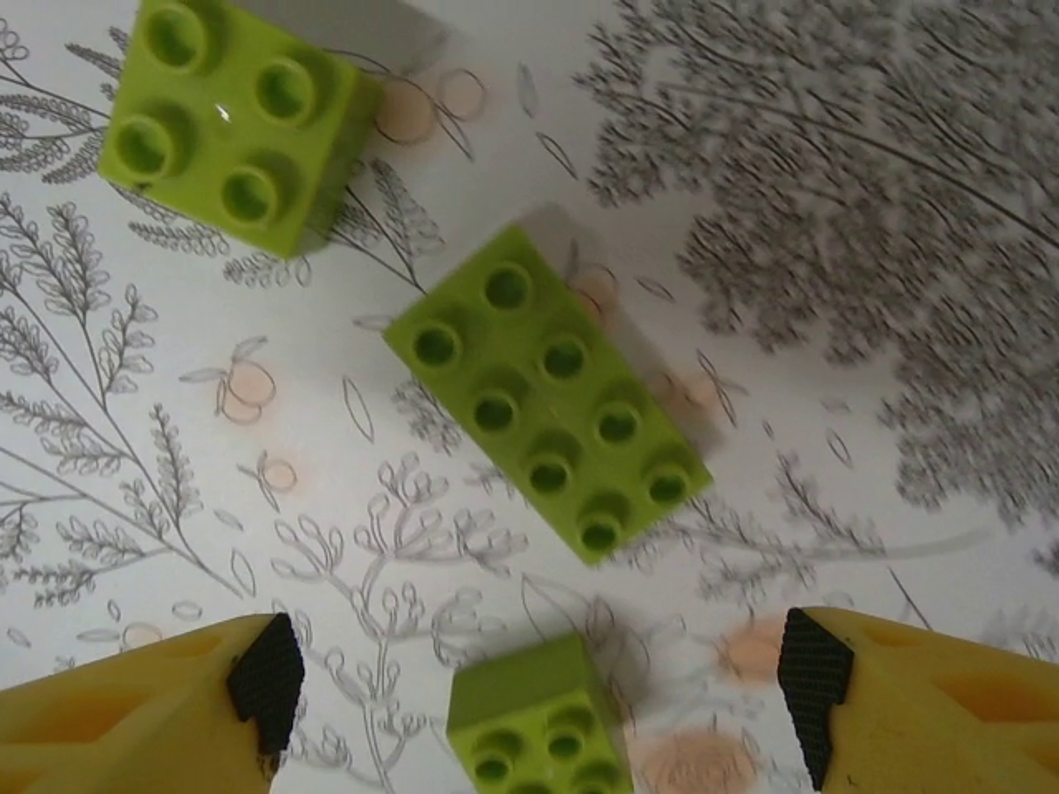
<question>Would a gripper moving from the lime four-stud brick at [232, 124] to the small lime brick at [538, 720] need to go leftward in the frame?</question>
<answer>No.</answer>
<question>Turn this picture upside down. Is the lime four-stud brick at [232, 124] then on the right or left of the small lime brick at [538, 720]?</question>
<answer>Right.</answer>
